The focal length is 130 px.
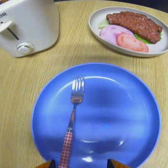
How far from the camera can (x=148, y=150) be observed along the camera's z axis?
156 mm

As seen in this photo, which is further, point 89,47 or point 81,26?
point 81,26

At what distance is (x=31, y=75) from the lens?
27.4cm

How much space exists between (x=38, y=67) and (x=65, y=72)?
0.093 metres

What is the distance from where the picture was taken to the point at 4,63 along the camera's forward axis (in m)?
0.308

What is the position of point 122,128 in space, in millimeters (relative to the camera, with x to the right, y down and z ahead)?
(64, 82, 194)

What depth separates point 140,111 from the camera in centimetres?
19.8

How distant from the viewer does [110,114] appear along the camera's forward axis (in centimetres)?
20.7

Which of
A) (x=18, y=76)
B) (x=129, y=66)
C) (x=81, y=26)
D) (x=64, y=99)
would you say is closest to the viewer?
(x=64, y=99)

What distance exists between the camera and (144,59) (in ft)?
0.829

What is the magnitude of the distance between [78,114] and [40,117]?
0.068m

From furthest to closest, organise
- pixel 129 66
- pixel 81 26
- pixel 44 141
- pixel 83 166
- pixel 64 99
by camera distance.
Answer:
pixel 81 26 → pixel 129 66 → pixel 64 99 → pixel 44 141 → pixel 83 166

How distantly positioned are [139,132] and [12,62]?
0.346 meters

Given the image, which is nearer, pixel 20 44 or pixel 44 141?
pixel 44 141

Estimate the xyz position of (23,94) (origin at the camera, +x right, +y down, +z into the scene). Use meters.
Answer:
(-0.129, 0.022, 0.256)

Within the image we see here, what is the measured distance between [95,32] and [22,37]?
15.6cm

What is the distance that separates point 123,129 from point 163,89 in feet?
0.401

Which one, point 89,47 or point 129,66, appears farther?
point 89,47

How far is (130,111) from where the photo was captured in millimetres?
202

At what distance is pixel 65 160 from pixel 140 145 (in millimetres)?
123

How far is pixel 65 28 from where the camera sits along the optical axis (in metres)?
0.325

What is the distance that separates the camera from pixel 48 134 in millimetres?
199

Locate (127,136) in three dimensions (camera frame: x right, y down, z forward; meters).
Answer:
(0.072, 0.095, 0.186)
